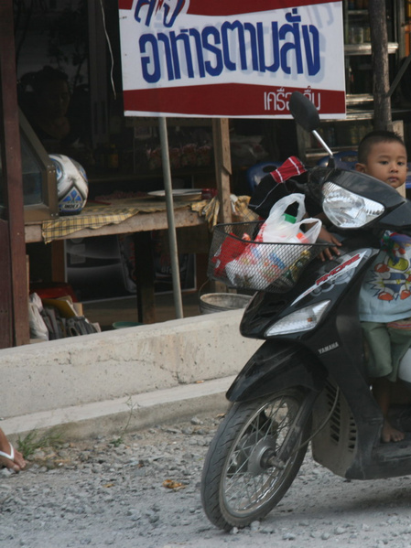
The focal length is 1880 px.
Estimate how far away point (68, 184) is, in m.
11.516
